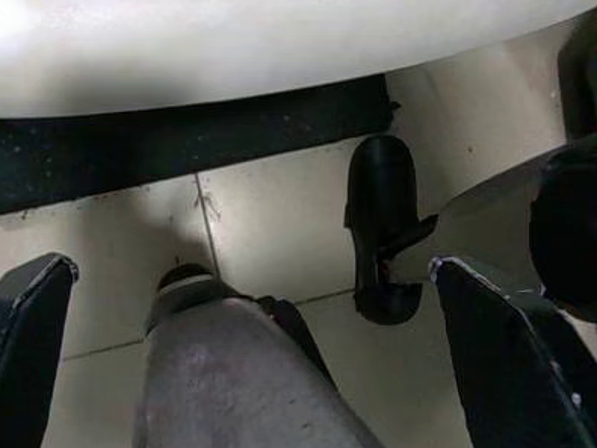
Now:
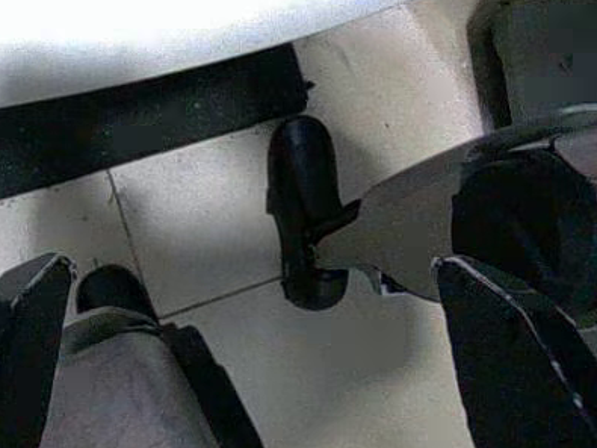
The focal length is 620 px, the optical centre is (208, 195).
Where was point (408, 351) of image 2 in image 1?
hidden
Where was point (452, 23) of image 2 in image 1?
[543, 53]
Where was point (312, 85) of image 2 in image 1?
[397, 106]
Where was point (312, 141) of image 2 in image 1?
[393, 159]
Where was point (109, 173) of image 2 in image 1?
[197, 177]
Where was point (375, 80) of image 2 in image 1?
[461, 105]
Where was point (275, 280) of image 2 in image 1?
[348, 292]
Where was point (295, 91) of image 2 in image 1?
[380, 110]
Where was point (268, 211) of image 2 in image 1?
[345, 224]
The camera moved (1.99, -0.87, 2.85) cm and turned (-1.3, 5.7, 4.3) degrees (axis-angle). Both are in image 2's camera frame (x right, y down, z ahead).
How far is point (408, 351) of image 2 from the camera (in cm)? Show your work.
Same point in image 1: hidden, so can't triangulate
Depth: about 67.8 cm
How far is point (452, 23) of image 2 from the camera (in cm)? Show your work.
Same point in image 1: (543, 53)
Lens distortion: small
With the camera's turn undone = (543, 53) rotated by (1.3, -5.7, -4.3) degrees = (457, 23)
Shift in x = 457 - 452 = 5 px, too small to triangulate
Depth: about 67.7 cm
